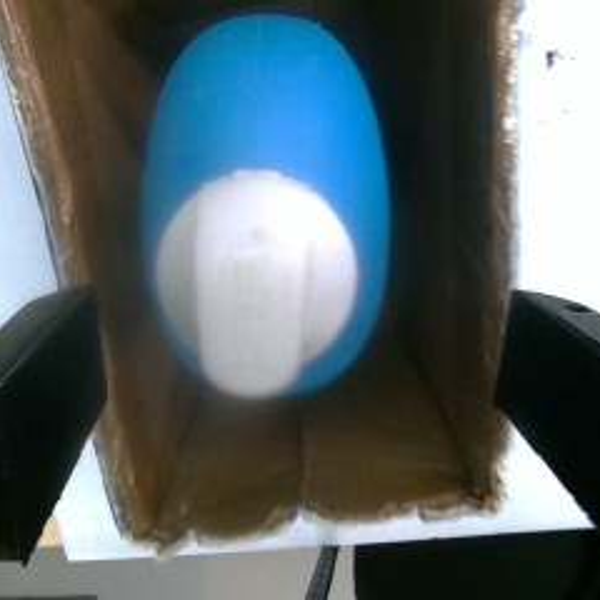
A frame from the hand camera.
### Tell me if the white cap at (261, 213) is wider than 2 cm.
yes

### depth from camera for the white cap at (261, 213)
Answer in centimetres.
About 8.0 cm from the camera.

